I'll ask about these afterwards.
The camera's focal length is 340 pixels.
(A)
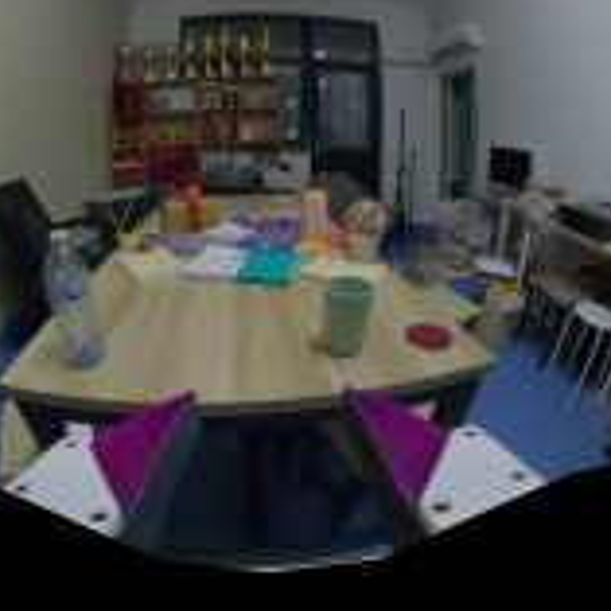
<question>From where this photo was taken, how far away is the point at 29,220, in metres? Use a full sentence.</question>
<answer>The z-distance from the camera to the point at 29,220 is 1.33 meters.</answer>
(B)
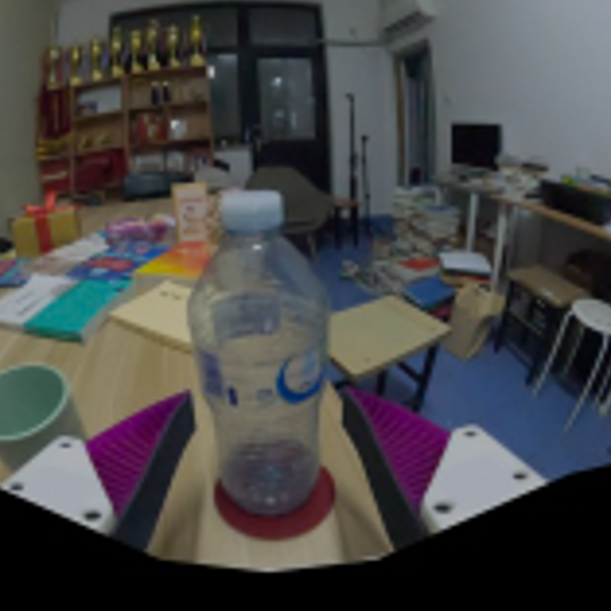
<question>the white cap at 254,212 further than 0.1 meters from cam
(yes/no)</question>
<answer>Yes.</answer>
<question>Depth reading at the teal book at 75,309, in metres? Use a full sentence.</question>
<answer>In camera coordinates, the teal book at 75,309 has a depth of 0.45 meters.</answer>
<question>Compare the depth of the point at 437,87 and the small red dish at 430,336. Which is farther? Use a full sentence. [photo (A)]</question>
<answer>Of the point at 437,87 and the small red dish at 430,336, the more distant from the viewpoint is the point at 437,87.</answer>
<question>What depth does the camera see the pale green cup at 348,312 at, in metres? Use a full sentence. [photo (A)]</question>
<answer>The distance from the camera to the pale green cup at 348,312 comes out to 0.50 meters.</answer>
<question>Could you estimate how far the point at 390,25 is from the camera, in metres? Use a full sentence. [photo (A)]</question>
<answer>From the look of it, the point at 390,25 is 2.99 meters from the camera.</answer>
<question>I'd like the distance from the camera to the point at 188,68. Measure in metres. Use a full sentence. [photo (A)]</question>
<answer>Looking through the camera, the point at 188,68 is about 2.75 meters away.</answer>
